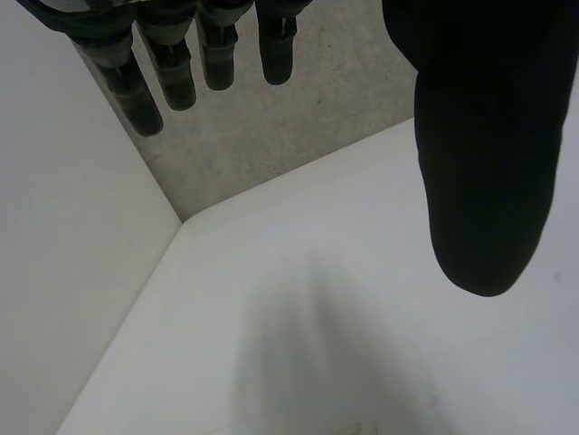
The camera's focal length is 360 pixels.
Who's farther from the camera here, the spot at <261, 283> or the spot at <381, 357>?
The spot at <261, 283>.
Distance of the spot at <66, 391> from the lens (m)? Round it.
0.33 metres.
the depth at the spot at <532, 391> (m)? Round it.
0.17 metres.
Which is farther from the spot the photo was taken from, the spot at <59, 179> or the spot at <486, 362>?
The spot at <59, 179>.
